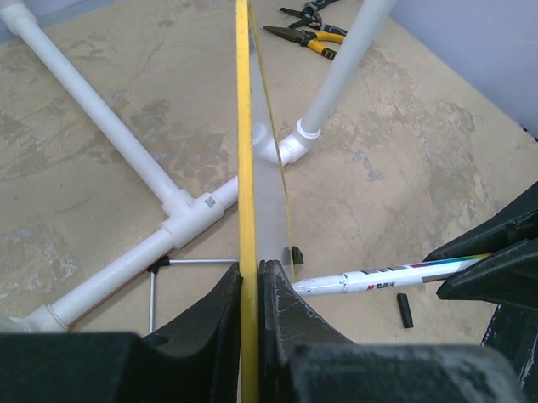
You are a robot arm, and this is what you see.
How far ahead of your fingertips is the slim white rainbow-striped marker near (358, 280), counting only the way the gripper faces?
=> To be level with the slim white rainbow-striped marker near (358, 280), the gripper must still advance 0.6cm.
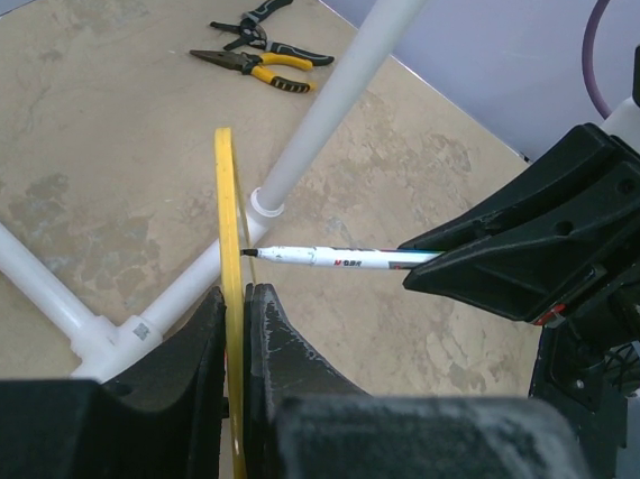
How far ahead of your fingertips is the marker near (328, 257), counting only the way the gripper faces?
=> To be level with the marker near (328, 257), the gripper must still advance 6.0cm.
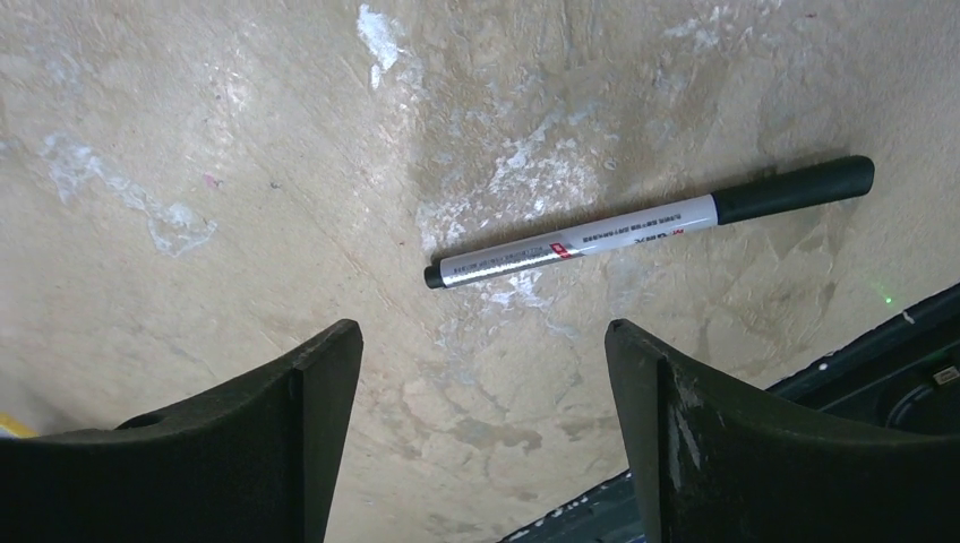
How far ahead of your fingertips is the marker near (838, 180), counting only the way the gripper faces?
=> To be level with the marker near (838, 180), the gripper must still advance 3.3cm.
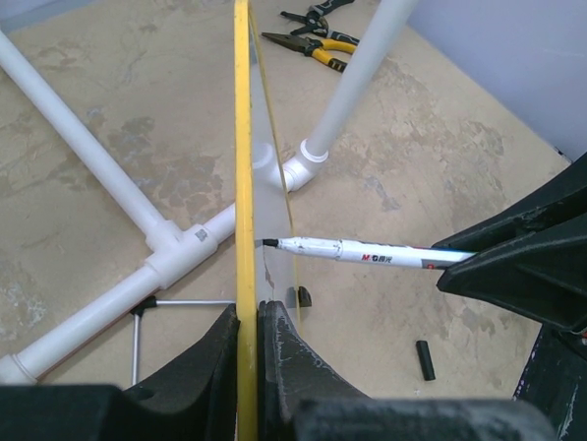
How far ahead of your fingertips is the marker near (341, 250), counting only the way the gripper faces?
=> To be level with the marker near (341, 250), the gripper must still advance 4.4cm.
